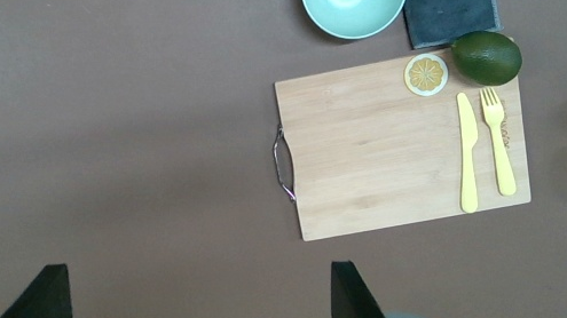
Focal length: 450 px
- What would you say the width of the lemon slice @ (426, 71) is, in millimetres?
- 58 millimetres
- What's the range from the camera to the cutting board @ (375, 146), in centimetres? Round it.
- 62 centimetres
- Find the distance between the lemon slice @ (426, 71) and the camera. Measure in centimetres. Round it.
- 60 centimetres
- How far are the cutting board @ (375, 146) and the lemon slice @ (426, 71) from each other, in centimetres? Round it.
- 12 centimetres
